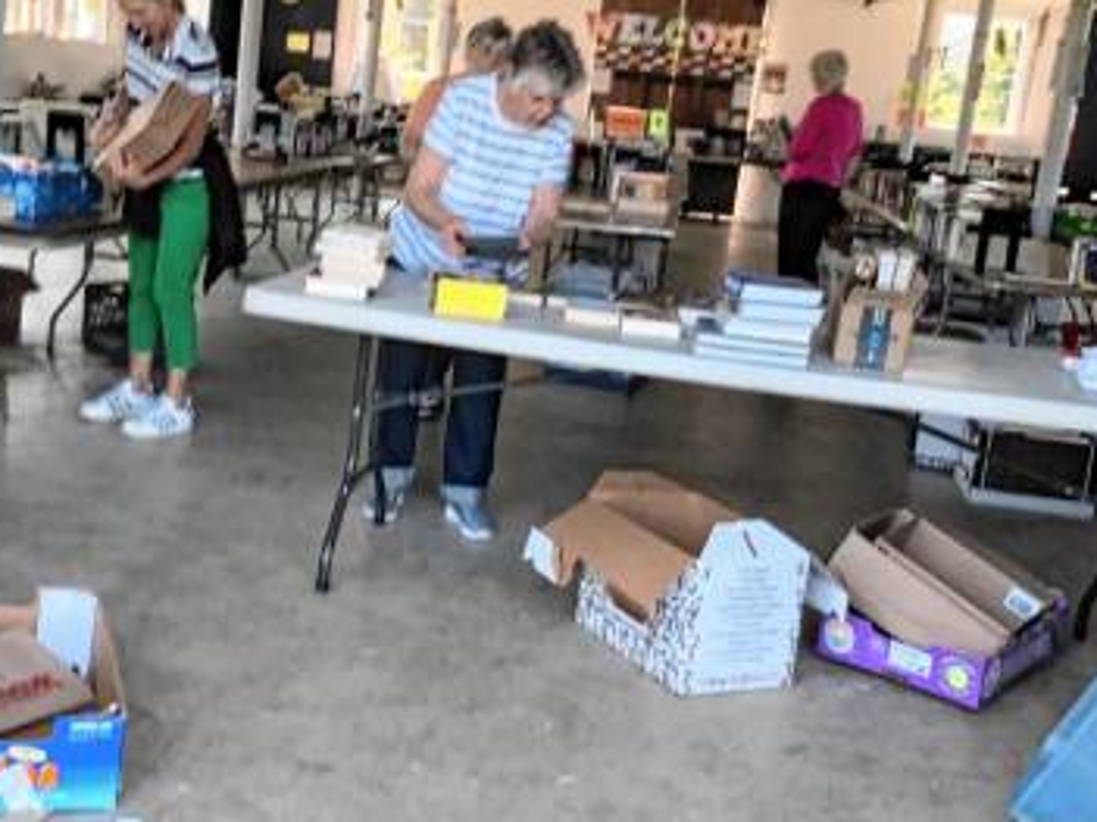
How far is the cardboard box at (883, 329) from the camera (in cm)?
327.5
